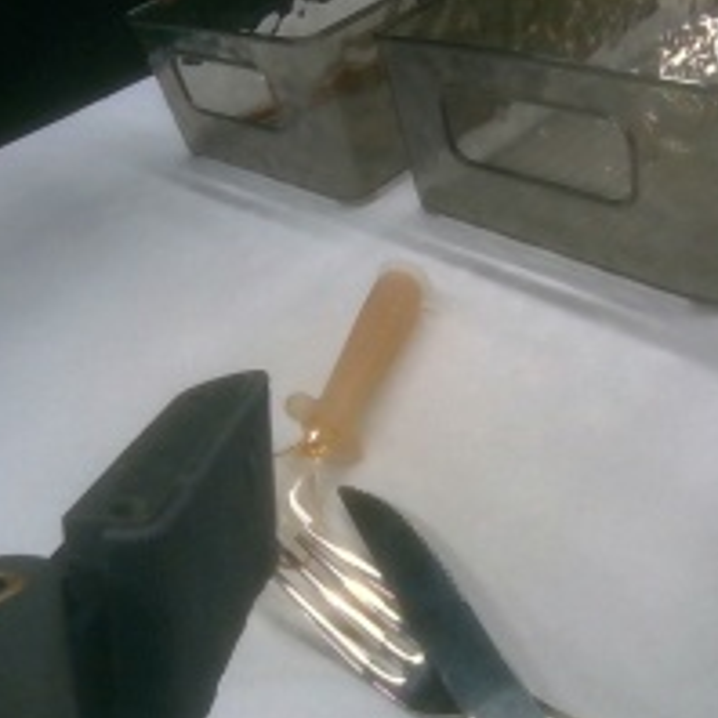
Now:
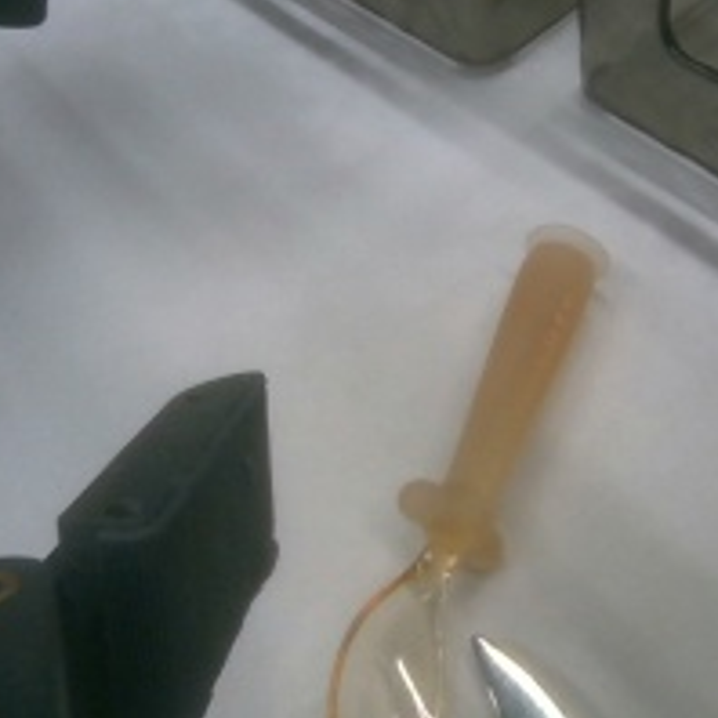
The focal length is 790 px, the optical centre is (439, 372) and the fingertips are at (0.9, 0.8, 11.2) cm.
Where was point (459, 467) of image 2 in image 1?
[328, 390]
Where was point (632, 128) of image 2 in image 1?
[454, 220]
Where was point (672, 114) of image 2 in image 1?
[474, 203]
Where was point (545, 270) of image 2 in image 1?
[385, 286]
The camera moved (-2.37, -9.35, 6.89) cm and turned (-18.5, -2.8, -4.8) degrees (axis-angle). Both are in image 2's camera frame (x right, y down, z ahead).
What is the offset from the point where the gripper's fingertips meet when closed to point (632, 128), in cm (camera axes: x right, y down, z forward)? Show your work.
Same point in image 1: (454, 220)
Lens distortion: small
Without the rotation = (454, 220) rotated by (18.5, 2.8, 4.8) degrees = (523, -70)
Shift in y = -70 - 128 = -198 px
Pixels from centre = -70 - 372 = -442 px
Depth = (focal length · move down - pixels from centre · move ahead) / shift = (790 · (-9.35) - (-442) · 6.89) / (-198) = (-7386.5 - (-3045.38)) / (-198) = -4341.12 / (-198) = 21.9 cm
Right of the camera = (x - centre x) · depth / focal length = (632 - 439) · 21.9 / 790 = 5.4 cm
Down from the camera = (y - centre y) · depth / focal length = (128 - 372) · 21.9 / 790 = -6.8 cm
From the fingertips = (right, down, depth) - fingertips = (5.4, -6.8, 21.9) - (0.9, 0.8, 11.2) = (4.5, -7.6, 10.7) cm
Between the fingers? no
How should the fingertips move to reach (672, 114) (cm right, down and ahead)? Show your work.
Same point in image 1: (474, 203)
Lens distortion: small
Without the rotation = (474, 203) rotated by (18.5, 2.8, 4.8) degrees = (548, -90)
Shift in y = -90 - 114 = -204 px
Pixels from centre = -90 - 372 = -462 px
Depth = (focal length · move down - pixels from centre · move ahead) / shift = (790 · (-9.35) - (-462) · 6.89) / (-204) = (-7386.5 - (-3183.18)) / (-204) = -4203.32 / (-204) = 20.6 cm
Right of the camera = (x - centre x) · depth / focal length = (672 - 439) · 20.6 / 790 = 6.1 cm
Down from the camera = (y - centre y) · depth / focal length = (114 - 372) · 20.6 / 790 = -6.7 cm
From the fingertips = (right, down, depth) - fingertips = (6.1, -6.7, 20.6) - (0.9, 0.8, 11.2) = (5.2, -7.5, 9.4) cm
Between the fingers? no
